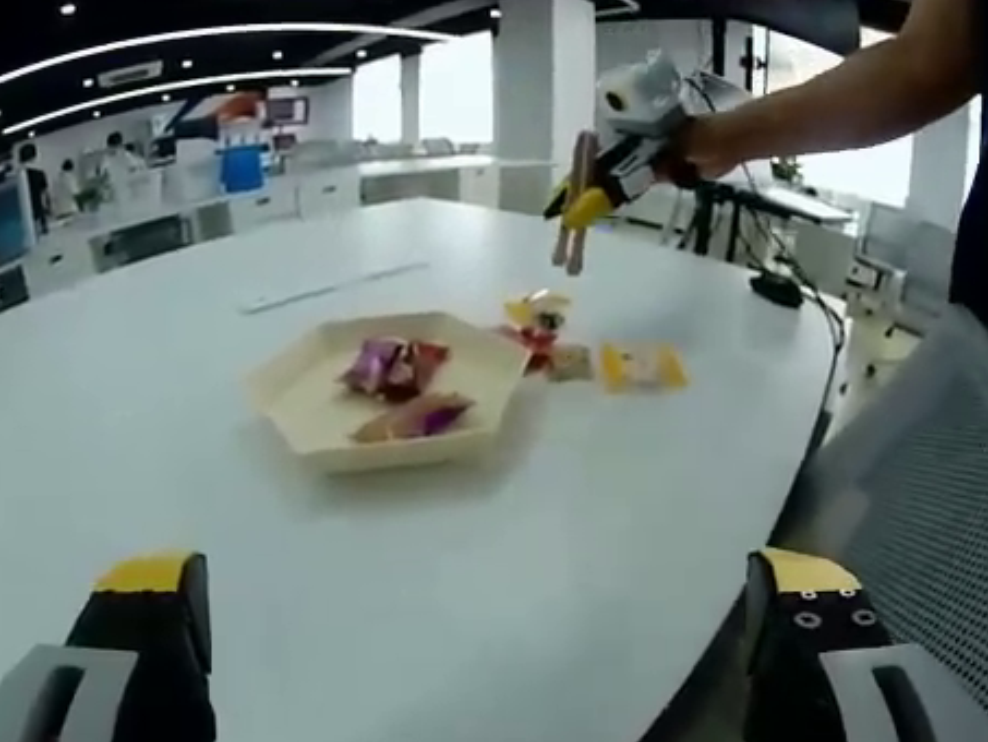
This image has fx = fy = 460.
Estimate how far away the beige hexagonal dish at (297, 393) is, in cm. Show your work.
Real span ≈ 21.0 cm
Opposite edges: (256, 405), (521, 378)
Apparent span = √((521 − 256)² + (405 − 378)²) = 266 px
Distance from the camera = focal length × real span / apparent span = 460 × 21.0 / 266 = 36.3 cm
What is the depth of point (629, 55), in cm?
411.8
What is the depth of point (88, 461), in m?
0.270
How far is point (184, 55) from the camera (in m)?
4.261
